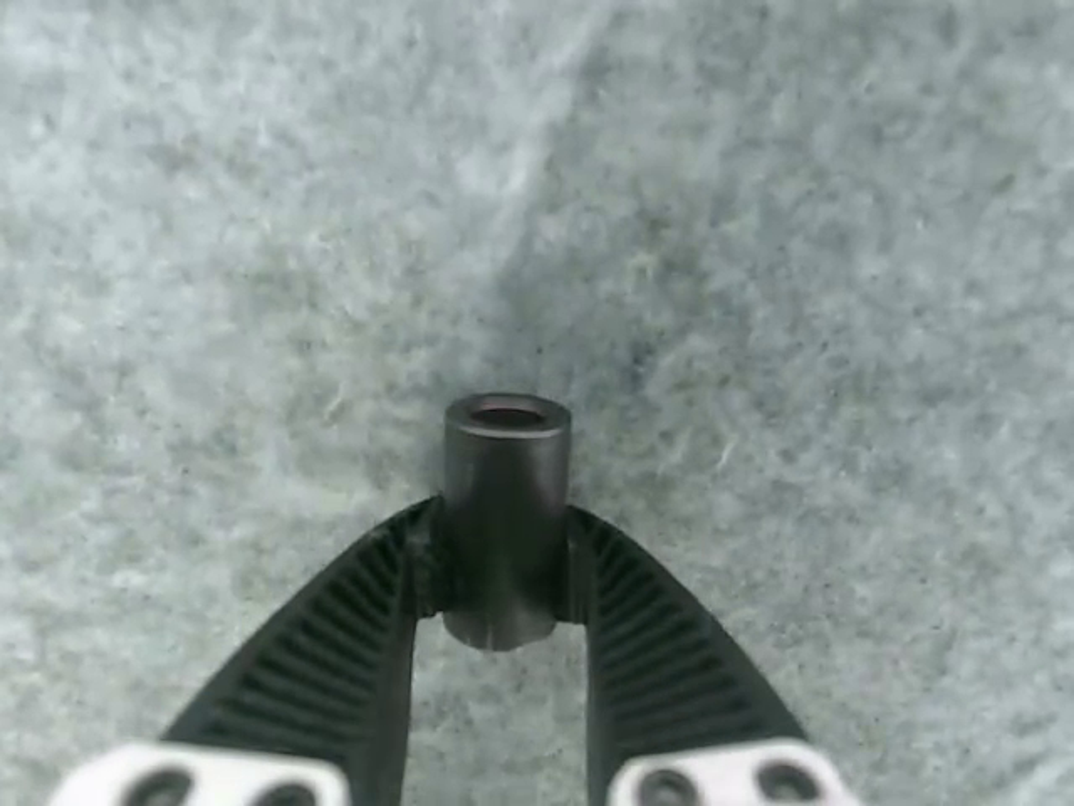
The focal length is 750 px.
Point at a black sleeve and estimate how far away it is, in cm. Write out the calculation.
Pixel: (507, 455)
Endpoints: (504, 393), (504, 650)
Apparent size = 650 − 393 = 257 px
Actual size ≈ 3.9 cm
Distance from the camera = focal length × actual size ÷ apparent size = 750 × 3.9 ÷ 257 = 11.4 cm
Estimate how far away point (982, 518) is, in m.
0.130
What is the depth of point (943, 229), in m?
0.119
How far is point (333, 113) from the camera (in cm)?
11.3
